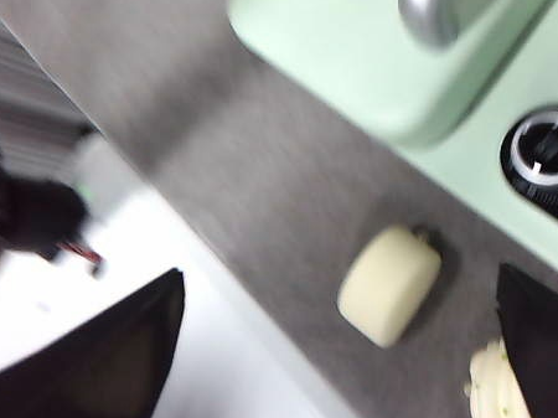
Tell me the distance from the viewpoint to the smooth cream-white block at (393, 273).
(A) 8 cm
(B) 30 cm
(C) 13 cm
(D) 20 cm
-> (B)
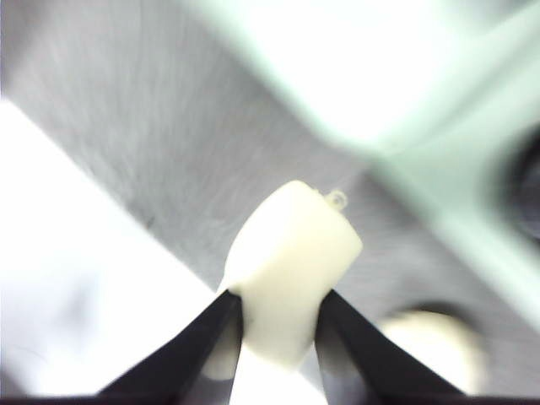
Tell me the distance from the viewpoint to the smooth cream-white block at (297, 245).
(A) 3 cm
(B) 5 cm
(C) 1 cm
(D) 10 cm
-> (D)
